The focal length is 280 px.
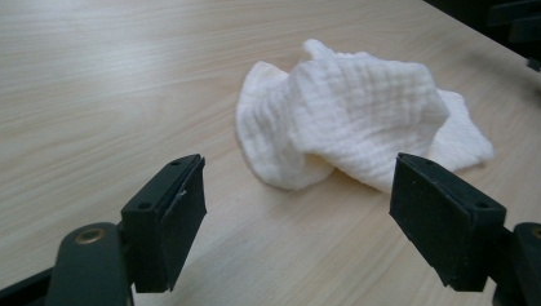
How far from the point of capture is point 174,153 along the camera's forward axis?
0.555 ft

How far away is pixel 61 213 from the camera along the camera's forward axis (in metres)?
0.13

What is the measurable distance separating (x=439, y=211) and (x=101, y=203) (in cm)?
14.5

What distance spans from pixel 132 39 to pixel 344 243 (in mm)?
223

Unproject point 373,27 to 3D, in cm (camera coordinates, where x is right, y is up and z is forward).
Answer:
(14.1, 17.1, 38.0)

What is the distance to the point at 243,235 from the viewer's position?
5.81 inches

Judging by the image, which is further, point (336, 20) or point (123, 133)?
point (336, 20)

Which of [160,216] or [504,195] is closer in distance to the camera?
[160,216]

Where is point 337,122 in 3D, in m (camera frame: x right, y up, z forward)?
(0.040, 0.018, 0.166)

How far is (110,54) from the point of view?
209mm

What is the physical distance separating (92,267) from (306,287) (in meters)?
0.11

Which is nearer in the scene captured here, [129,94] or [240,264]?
[240,264]

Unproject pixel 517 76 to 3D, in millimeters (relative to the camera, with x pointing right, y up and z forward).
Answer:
(357, 110, 402)

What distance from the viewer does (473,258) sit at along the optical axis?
66 millimetres

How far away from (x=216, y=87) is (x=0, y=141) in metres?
0.13

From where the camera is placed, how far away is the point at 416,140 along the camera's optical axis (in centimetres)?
18.4

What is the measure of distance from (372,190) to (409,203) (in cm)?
10.6

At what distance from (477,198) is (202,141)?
148 mm

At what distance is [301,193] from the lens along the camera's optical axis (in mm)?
175

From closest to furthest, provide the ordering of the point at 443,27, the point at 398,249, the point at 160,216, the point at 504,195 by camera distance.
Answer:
the point at 160,216, the point at 398,249, the point at 504,195, the point at 443,27

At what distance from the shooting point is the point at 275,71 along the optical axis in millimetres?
243

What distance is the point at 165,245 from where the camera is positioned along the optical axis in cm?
6.8

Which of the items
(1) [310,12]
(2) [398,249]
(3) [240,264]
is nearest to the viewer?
(3) [240,264]
